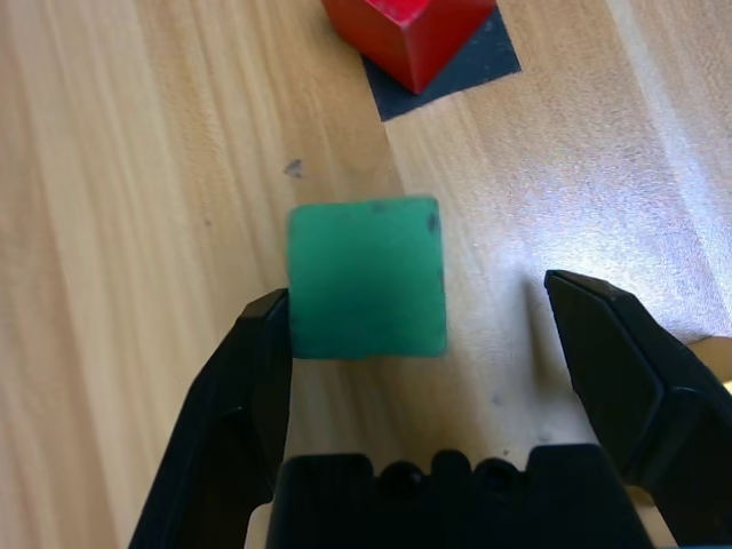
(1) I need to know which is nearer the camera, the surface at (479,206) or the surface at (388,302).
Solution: The surface at (388,302) is closer.
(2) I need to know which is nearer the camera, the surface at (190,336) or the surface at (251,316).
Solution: The surface at (251,316) is closer.
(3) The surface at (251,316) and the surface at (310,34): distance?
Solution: About 11.6 centimetres, straight-line.
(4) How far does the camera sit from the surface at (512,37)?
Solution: Roughly 15.1 centimetres.
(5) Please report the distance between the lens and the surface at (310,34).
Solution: Approximately 16.5 centimetres.
